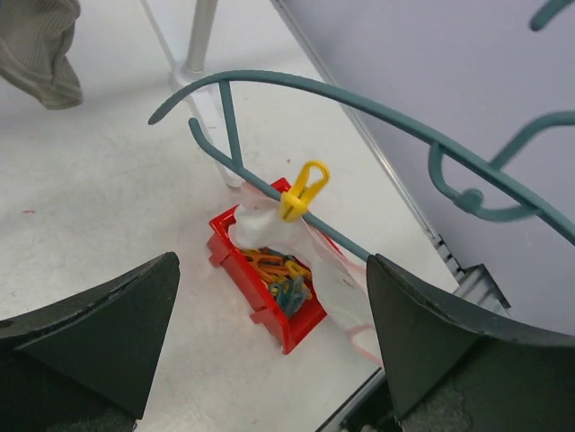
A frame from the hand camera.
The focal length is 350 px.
- Is it the point at (475,201) or the point at (213,419) that's closer to the camera?
a) the point at (213,419)
b) the point at (475,201)
- b) the point at (475,201)
- Depth reading at the point at (111,329)?
a) 9.3 cm
b) 1.6 cm
c) 2.9 cm
d) 5.2 cm
- a) 9.3 cm
- Report the depth difference of the point at (144,154) with respect to the point at (199,378).
a) 6.9 cm
b) 14.8 cm
c) 3.2 cm
d) 31.6 cm
- a) 6.9 cm
